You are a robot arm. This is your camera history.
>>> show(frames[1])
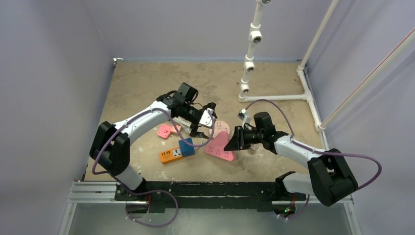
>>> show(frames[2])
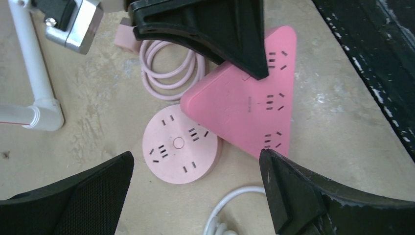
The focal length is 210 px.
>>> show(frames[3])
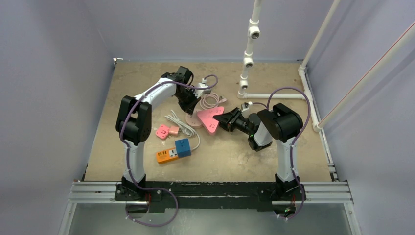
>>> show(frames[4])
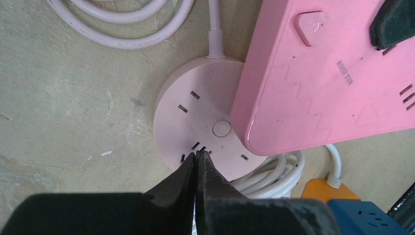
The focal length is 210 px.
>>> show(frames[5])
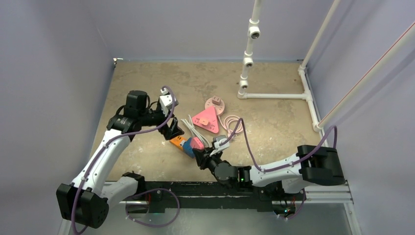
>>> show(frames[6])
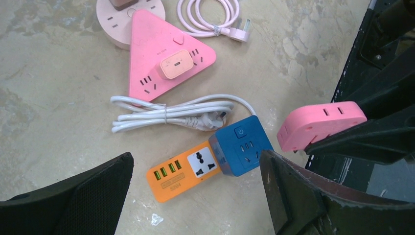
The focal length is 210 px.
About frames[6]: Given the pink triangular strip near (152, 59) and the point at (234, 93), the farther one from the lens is the point at (234, 93).
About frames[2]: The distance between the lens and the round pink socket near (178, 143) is 26 cm.
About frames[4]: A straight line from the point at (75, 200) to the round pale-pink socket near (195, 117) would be 12 cm long.
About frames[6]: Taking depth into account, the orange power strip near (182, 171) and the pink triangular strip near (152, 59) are 17 cm apart.
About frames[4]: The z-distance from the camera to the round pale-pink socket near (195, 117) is 15 cm.
